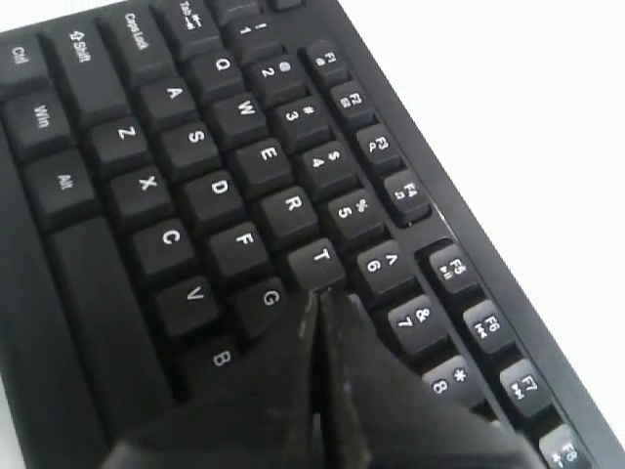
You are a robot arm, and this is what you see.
From the look of it, point (x=246, y=197) is 151 millimetres from the camera.
The distance between the lens and point (x=182, y=147) is 152 millimetres.
From the viewpoint of this photo, point (x=299, y=453) is 61 millimetres away.
Along the camera's viewing axis, point (x=219, y=132) is 157 millimetres out.
